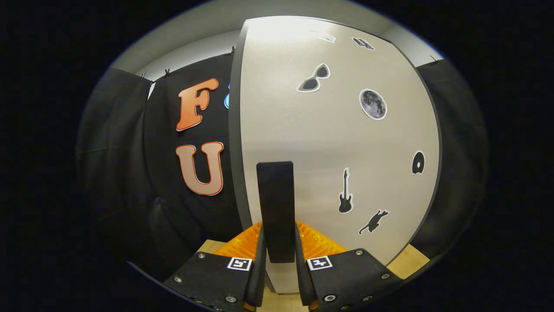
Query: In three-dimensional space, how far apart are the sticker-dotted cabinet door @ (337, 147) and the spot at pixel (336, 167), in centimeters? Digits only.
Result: 2.6
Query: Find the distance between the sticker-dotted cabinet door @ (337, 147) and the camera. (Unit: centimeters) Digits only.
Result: 15.0
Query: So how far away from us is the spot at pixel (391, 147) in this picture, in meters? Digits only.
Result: 0.145
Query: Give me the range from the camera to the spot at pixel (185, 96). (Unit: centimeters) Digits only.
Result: 70.5
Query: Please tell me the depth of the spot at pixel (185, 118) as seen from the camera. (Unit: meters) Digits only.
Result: 0.729
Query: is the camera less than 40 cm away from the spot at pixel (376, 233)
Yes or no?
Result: yes
